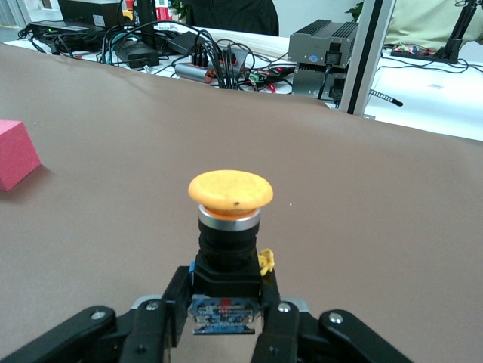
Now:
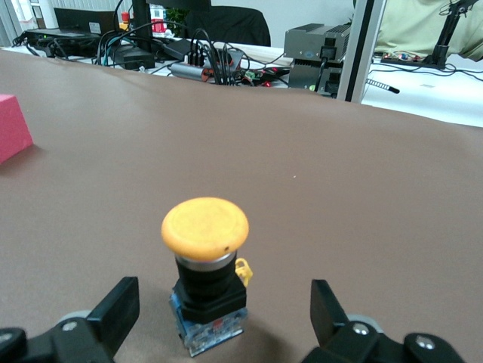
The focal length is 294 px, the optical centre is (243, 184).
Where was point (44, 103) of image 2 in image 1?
[50, 113]
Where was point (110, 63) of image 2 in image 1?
[114, 61]
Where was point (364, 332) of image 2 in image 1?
on the gripper
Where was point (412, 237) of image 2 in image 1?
[398, 277]
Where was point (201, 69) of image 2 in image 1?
[204, 71]
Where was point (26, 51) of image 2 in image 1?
[30, 46]
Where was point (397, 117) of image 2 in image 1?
[399, 130]
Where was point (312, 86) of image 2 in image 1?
[316, 91]
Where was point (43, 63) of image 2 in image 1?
[48, 62]
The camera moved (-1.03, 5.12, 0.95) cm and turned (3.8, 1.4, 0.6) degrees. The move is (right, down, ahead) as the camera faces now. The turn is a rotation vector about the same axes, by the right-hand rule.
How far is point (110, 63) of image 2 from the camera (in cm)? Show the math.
Match in image 1: (114, 61)
Lens distortion: small
Without the rotation = (114, 61) rotated by (-3.8, -1.4, -0.6) degrees = (108, 83)
Parallax in y = 83 - 63 = 20 px
Pixels from centre = 83 - 184 = -101 px
Depth = (focal length * move down - pixels from centre * move ahead) / parallax = (294 * 5.12 - (-101) * 0.95) / 20 = (1505.28 - (-95.95)) / 20 = 1601.23 / 20 = 80.1 cm
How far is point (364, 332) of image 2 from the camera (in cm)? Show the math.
Match in image 1: it moves with the camera, so can't triangulate
Depth by eye ≈ 10.1 cm
